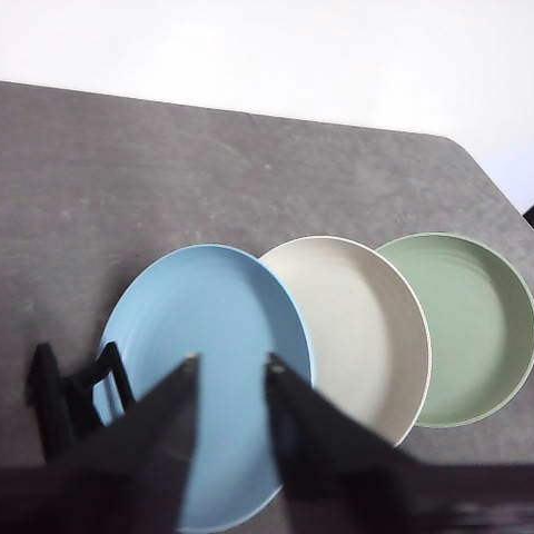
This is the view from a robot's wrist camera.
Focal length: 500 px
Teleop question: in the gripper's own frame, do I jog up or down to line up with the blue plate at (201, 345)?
down
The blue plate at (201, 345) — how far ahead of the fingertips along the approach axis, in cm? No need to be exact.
24
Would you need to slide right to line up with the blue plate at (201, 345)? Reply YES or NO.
NO.
